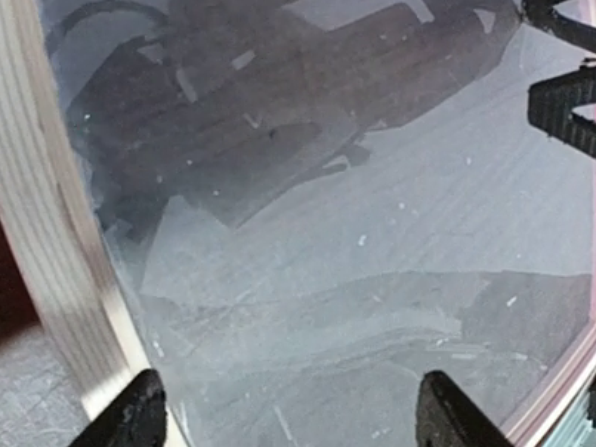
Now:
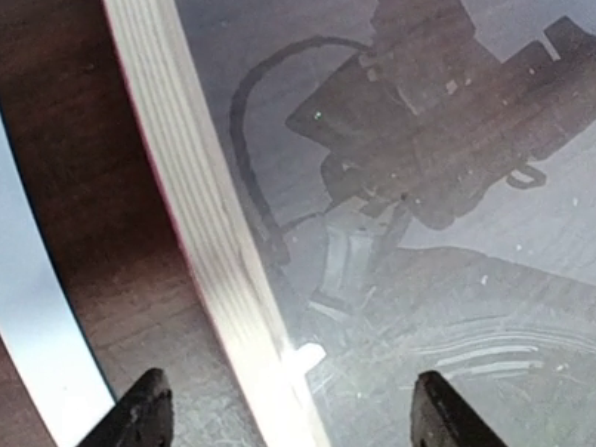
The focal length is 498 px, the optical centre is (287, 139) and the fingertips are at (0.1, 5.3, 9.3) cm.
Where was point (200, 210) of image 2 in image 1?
[10, 133]
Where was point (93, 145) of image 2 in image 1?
out of view
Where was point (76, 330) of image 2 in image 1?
out of view
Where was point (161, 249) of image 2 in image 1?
out of view
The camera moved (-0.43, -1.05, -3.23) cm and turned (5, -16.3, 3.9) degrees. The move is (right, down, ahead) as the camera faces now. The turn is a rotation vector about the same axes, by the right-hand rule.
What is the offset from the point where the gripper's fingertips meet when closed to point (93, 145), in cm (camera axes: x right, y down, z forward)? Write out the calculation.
Match in image 1: out of view, so can't triangulate
Estimated depth ≈ 13.9 cm
Right of the camera ≈ -5.7 cm
Down from the camera ≈ 0.2 cm
Offset = (right, down, depth) - fingertips = (-5.7, 0.2, 13.9) - (0.1, 5.3, 9.3) = (-5.8, -5.1, 4.6) cm
Between the fingers? no
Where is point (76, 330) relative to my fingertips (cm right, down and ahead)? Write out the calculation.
Match in image 1: out of view, so can't triangulate
Estimated depth ≈ 13.4 cm
Right of the camera ≈ -6.4 cm
Down from the camera ≈ 5.8 cm
Offset = (right, down, depth) - fingertips = (-6.4, 5.8, 13.4) - (0.1, 5.3, 9.3) = (-6.5, 0.5, 4.1) cm
Between the fingers? no
